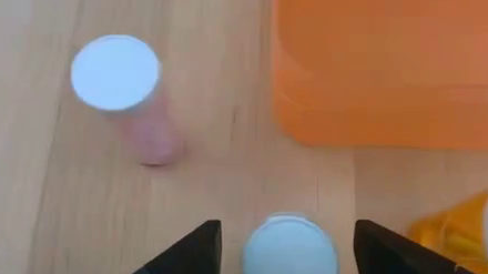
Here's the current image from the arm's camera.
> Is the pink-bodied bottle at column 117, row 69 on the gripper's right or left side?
With the gripper as reference, the pink-bodied bottle sits to the left.
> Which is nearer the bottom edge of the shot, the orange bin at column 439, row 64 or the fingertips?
The fingertips are nearer the bottom of the shot than the orange bin at column 439, row 64.
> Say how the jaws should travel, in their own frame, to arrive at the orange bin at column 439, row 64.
Your fingertips get to the orange bin if you move the hand 8.5 cm right, 4.7 cm up and 10.4 cm forward.
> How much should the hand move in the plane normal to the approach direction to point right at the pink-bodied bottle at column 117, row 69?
To line the gripper up with the pink-bodied bottle at column 117, row 69 in its own frame, it should move 5.5 cm left and 4.9 cm up.
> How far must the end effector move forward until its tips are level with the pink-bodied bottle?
To be level with the pink-bodied bottle, the gripper must still advance 1.8 cm.
